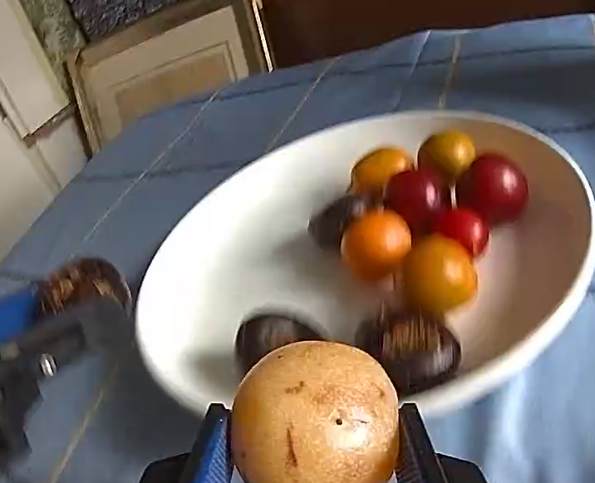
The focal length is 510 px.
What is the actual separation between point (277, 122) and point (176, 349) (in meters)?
0.32

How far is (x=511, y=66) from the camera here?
44.3cm

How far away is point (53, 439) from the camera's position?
27.9cm

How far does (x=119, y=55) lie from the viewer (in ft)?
4.32

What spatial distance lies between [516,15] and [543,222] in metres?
0.94

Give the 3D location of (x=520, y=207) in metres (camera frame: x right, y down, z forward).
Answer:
(0.120, -0.020, 0.257)

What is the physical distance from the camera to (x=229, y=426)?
0.11m

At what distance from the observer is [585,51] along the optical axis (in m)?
0.42

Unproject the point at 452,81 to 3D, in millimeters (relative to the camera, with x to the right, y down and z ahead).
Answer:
(146, -156, 459)

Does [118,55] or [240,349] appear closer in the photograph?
[240,349]

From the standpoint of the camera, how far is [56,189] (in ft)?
4.73

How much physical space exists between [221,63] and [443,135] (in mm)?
1036

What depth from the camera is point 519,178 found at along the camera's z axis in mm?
254

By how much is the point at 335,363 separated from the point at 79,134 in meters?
1.62

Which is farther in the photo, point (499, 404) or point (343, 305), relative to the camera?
point (343, 305)

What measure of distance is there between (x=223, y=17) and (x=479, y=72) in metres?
0.88

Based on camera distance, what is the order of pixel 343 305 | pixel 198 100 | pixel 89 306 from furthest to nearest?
1. pixel 198 100
2. pixel 343 305
3. pixel 89 306

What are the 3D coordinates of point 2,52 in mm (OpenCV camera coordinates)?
(-855, -566, 1239)

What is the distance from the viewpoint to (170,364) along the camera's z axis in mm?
244

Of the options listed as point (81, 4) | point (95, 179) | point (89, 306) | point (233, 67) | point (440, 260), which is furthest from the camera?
point (81, 4)

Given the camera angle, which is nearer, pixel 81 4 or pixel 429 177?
pixel 429 177

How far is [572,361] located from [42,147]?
5.014 ft

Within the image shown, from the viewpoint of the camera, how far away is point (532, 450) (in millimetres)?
175
